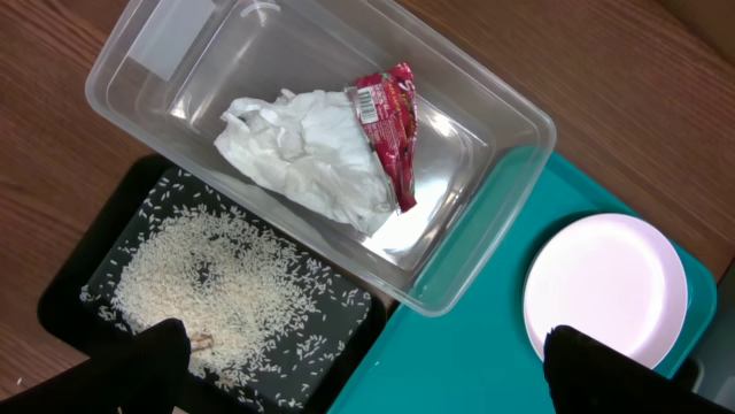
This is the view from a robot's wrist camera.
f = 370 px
the pink plate at pixel column 605, row 282 distance along gripper axis ... 26 centimetres
the teal tray at pixel column 453, row 362 above/below tool axis (wrist cam) ... down: 25 centimetres
the black tray at pixel column 67, row 316 ahead of fingertips along the approach axis ... 20 centimetres
the black tray at pixel column 67, row 316 left/right of gripper ... left
lateral correction for the teal tray at pixel column 453, row 362 ... right: 9 centimetres
the pink plate at pixel column 605, row 282 left/right of gripper ... right
camera depth of the teal tray at pixel column 453, row 362 ... 40 centimetres
